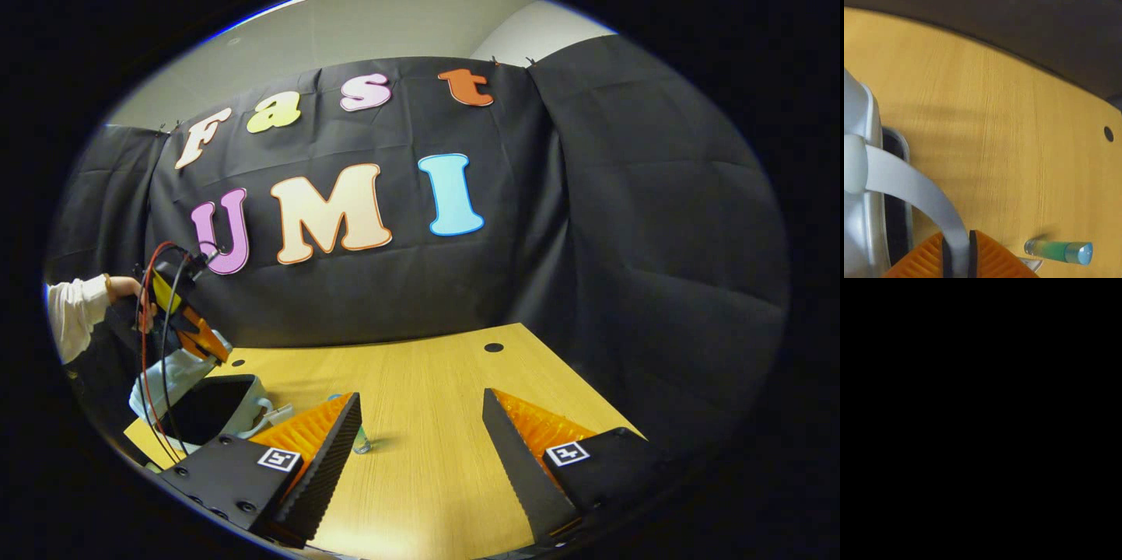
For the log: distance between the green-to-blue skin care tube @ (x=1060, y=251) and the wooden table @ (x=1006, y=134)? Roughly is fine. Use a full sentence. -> The actual distance between the green-to-blue skin care tube @ (x=1060, y=251) and the wooden table @ (x=1006, y=134) is close to 255 mm.
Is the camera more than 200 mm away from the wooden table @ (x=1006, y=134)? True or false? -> true
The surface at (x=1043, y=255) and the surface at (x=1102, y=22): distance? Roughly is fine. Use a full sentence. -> A string stretched from the surface at (x=1043, y=255) to the surface at (x=1102, y=22) would measure 509 mm.
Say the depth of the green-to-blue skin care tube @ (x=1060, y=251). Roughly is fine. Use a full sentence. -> The camera is separated from the green-to-blue skin care tube @ (x=1060, y=251) by 257 mm.
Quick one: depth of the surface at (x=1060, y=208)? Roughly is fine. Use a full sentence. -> The camera depth at the surface at (x=1060, y=208) is 420 mm.
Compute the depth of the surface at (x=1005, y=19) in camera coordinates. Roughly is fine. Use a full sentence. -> The camera depth at the surface at (x=1005, y=19) is 389 mm.
